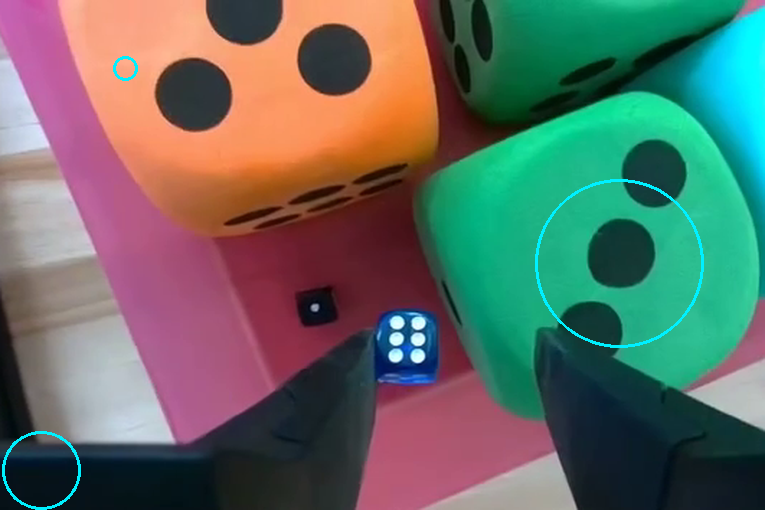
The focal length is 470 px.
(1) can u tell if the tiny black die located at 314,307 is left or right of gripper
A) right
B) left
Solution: B
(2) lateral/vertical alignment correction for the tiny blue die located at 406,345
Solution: 0.013 meters to the left, then 0.000 meters down.
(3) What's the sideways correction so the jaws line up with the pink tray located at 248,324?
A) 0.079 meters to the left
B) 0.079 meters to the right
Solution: A
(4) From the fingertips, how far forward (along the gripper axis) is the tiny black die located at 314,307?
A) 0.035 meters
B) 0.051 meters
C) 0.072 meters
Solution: C
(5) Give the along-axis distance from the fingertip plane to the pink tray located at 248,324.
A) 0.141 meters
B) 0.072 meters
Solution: B
